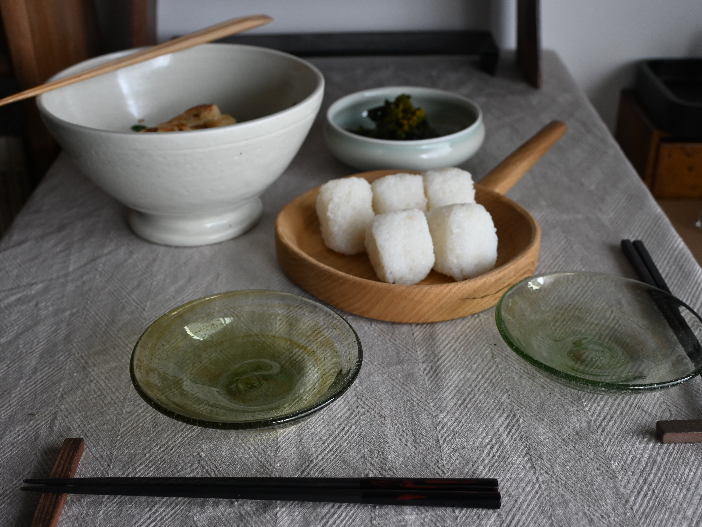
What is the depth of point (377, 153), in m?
0.752
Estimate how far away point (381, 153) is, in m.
0.752
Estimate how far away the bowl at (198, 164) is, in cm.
66.0
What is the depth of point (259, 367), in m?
0.473
